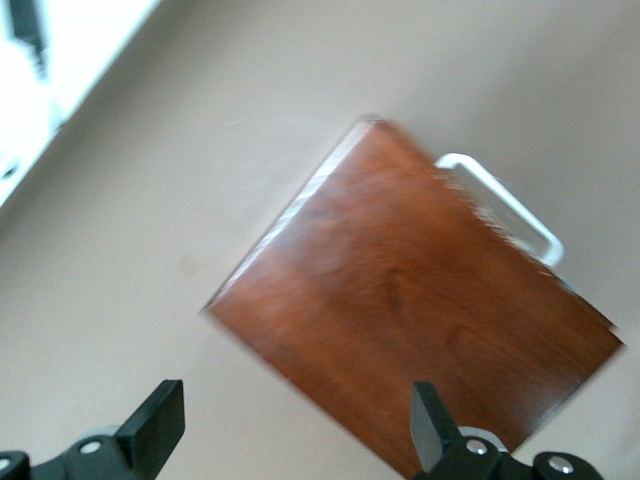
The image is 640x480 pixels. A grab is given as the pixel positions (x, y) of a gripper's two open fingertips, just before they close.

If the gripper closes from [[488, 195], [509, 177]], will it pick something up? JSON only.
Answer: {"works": false, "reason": "slips"}

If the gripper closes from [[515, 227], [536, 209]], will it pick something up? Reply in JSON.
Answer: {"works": true}

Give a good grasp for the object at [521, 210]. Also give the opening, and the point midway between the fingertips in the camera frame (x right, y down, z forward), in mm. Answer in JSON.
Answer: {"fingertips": [[521, 229], [537, 214]], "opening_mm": 31, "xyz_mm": [304, -33, 566]}

